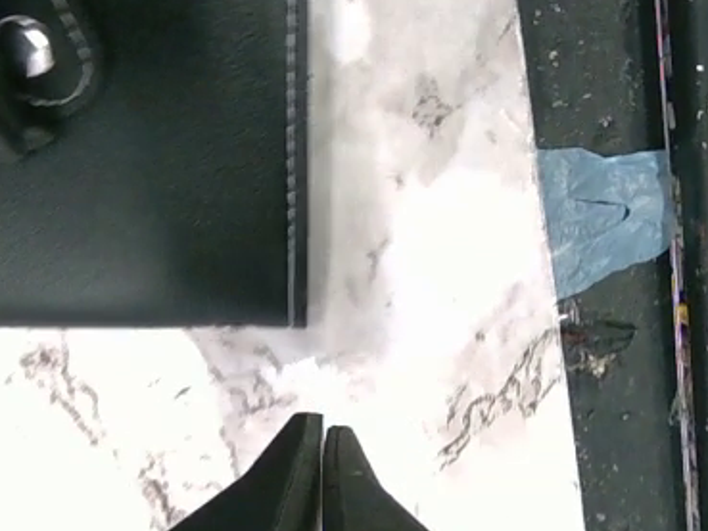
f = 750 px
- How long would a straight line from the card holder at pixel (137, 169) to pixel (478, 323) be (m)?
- About 0.08 metres.
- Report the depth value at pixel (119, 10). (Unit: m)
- About 0.13 metres.
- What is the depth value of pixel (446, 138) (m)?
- About 0.15 metres.
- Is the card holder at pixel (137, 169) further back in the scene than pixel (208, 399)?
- No.
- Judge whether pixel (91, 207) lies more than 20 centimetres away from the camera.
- No.
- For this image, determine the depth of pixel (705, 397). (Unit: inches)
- About 7 inches.
